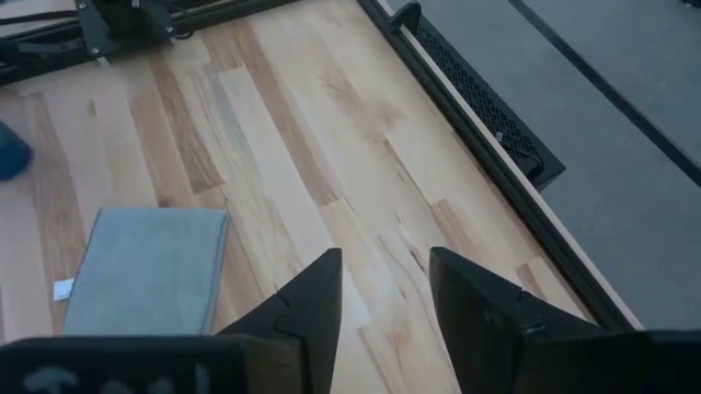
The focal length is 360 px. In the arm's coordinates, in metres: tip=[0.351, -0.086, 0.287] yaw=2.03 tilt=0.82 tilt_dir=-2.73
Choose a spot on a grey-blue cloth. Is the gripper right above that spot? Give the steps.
Grey-blue cloth: at (147, 279)
Going straight down, the gripper lands at: (346, 340)
Offset right in the picture ≈ -0.220 m
Offset up in the picture ≈ 0.059 m
Picture right, in the arm's axes = (cos(yaw), sin(yaw)) = (cos(2.03), sin(2.03)) = (-0.443, 0.896)
Picture up, in the arm's axes = (-sin(yaw), cos(yaw)) = (-0.896, -0.443)
Move = offset right × picture right + offset up × picture up = -0.220 × (-0.443, 0.896) + 0.059 × (-0.896, -0.443) = (0.045, -0.223) m
New position = tip + move = (0.351, -0.086) + (0.045, -0.223) = (0.396, -0.309) m
Distance to move = √(0.045² + (-0.223)²) = 0.227 m
Lined up (within 0.02 m)? 0.227 ≥ 0.02, so no
